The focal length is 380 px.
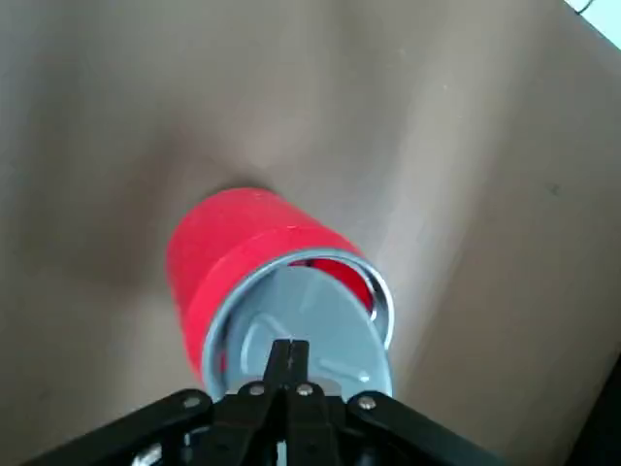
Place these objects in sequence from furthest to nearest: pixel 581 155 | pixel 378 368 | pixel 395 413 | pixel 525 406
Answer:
pixel 525 406 → pixel 581 155 → pixel 378 368 → pixel 395 413

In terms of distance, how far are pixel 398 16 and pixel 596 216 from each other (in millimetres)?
623

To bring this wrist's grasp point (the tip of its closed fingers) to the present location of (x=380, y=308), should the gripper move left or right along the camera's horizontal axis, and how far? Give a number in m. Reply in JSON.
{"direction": "right", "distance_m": 0.069}

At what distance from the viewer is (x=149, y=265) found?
434 mm

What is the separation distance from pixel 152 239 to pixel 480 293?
0.572 metres

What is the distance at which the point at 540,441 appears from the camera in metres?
0.976

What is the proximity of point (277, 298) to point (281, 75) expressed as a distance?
28.0 cm

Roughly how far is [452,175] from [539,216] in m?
0.247

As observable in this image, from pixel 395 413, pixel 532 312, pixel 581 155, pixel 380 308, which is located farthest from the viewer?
pixel 532 312

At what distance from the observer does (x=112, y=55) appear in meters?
0.360

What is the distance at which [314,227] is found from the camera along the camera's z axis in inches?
12.44

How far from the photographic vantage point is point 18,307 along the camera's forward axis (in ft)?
1.280

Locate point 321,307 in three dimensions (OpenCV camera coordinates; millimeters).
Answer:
(7, 47, 260)

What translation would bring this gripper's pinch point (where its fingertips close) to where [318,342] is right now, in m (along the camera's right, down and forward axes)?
(0.012, 0.015, 0.081)

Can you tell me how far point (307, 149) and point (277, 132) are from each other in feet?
0.148

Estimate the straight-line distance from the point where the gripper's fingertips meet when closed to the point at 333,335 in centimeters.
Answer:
8.8

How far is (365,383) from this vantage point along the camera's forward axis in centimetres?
21.3

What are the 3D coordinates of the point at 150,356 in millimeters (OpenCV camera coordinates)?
(-201, 147, 466)

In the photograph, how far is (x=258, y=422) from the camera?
9.8cm

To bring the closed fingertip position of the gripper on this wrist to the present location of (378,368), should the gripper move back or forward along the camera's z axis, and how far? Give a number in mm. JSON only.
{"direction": "forward", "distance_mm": 64}

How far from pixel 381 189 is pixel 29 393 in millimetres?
497

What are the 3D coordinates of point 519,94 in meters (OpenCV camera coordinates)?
(0.329, -0.228, 0.593)

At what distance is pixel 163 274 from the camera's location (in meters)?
0.443

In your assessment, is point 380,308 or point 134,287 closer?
point 380,308

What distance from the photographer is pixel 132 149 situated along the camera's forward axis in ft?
1.283

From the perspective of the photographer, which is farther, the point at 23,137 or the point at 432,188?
the point at 432,188

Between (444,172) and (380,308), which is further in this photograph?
(444,172)
